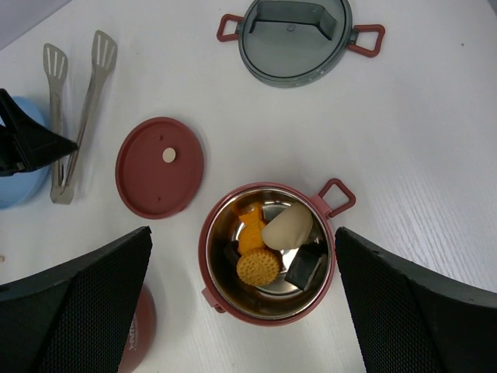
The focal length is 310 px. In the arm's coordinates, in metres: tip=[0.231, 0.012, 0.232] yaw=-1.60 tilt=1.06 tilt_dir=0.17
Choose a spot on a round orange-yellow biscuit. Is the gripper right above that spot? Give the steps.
Round orange-yellow biscuit: at (258, 267)
Where the gripper would land: (300, 233)
Offset right in the picture ≈ -0.053 m
Offset up in the picture ≈ -0.038 m
Picture right, in the arm's axes = (cos(yaw), sin(yaw)) = (cos(-1.60), sin(-1.60)) = (-0.029, -1.000)
Picture up, in the arm's axes = (-sin(yaw), cos(yaw)) = (1.000, -0.029)
Move = offset right × picture right + offset up × picture up = -0.053 × (-0.029, -1.000) + (-0.038) × (1.000, -0.029) = (-0.036, 0.054) m
Target = tip + move = (0.231, 0.012) + (-0.036, 0.054) = (0.195, 0.066) m
Length of the move = √((-0.036)² + 0.054²) = 0.065 m
Lined up (within 0.02 m)? 0.065 ≥ 0.02, so no
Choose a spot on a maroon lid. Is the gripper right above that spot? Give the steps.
Maroon lid: at (159, 165)
Where the gripper would land: (300, 233)
Offset right in the picture ≈ -0.208 m
Offset up in the picture ≈ 0.098 m
Picture right, in the arm's axes = (cos(yaw), sin(yaw)) = (cos(-1.60), sin(-1.60)) = (-0.029, -1.000)
Picture up, in the arm's axes = (-sin(yaw), cos(yaw)) = (1.000, -0.029)
Move = offset right × picture right + offset up × picture up = -0.208 × (-0.029, -1.000) + 0.098 × (1.000, -0.029) = (0.104, 0.205) m
Target = tip + move = (0.231, 0.012) + (0.104, 0.205) = (0.335, 0.217) m
Length of the move = √(0.104² + 0.205²) = 0.230 m
Lined up (within 0.02 m)? 0.230 ≥ 0.02, so no
